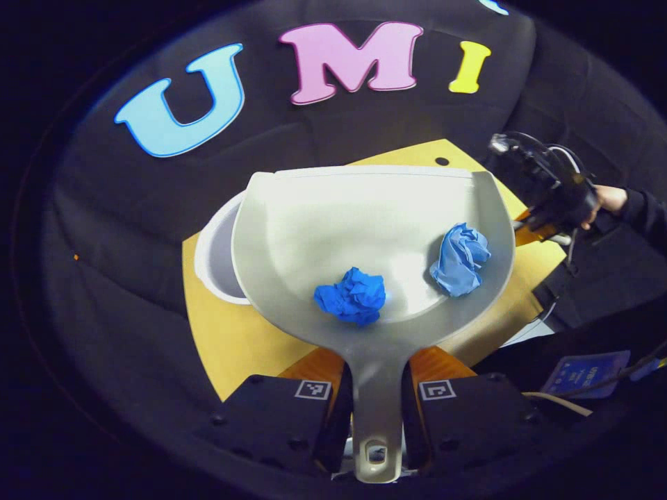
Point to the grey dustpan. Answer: <320, 221>
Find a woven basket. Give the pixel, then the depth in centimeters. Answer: This photo doesn't show any woven basket.
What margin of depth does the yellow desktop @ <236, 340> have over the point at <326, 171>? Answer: Roughly 30.8 cm.
